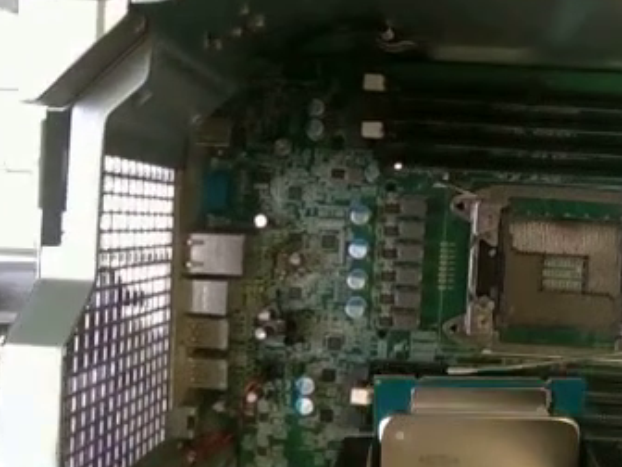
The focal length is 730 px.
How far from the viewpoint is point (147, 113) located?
24.0cm

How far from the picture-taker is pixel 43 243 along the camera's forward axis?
212 mm

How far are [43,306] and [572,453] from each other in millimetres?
142

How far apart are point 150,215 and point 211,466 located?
0.117 metres

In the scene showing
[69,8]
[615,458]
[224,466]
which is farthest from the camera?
[224,466]

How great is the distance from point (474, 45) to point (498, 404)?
0.197m

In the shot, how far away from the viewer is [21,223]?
0.383 meters

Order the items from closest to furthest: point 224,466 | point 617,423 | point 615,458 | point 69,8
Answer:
point 615,458
point 69,8
point 617,423
point 224,466

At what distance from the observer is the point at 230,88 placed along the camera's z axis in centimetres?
28.8

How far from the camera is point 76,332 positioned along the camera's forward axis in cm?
20.6

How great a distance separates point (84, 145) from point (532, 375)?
0.702 feet

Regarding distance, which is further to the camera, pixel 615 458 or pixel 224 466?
pixel 224 466

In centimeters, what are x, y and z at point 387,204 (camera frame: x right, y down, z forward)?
(3.6, -1.3, 33.2)

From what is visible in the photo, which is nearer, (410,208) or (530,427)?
(530,427)

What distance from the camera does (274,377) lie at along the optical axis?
34.0 centimetres

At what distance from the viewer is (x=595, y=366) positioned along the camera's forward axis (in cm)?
31.5

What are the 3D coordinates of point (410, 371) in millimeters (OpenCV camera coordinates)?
(45, 63, 327)

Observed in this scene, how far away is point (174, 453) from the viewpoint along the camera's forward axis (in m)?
0.312

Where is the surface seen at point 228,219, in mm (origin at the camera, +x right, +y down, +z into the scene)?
(-36, -6, 343)

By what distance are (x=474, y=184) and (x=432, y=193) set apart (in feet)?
0.065

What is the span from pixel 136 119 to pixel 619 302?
0.216m

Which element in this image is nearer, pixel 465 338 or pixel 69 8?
pixel 69 8

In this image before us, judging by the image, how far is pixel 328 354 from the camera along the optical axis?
33.7cm
